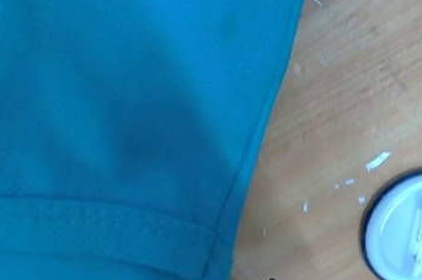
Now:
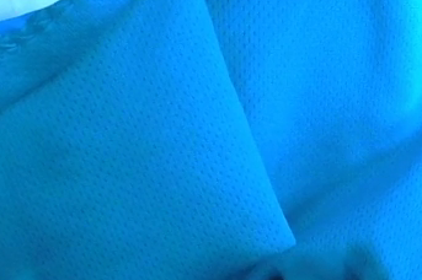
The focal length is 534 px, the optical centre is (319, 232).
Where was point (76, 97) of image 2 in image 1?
out of view
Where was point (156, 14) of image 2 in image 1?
out of view
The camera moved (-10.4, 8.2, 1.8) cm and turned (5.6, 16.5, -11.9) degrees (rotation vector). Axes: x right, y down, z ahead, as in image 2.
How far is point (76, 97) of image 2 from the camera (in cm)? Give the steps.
Match in image 1: out of view, so can't triangulate
Depth ≈ 10.7 cm
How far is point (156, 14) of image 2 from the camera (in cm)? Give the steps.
Match in image 1: out of view, so can't triangulate
Depth ≈ 10.4 cm
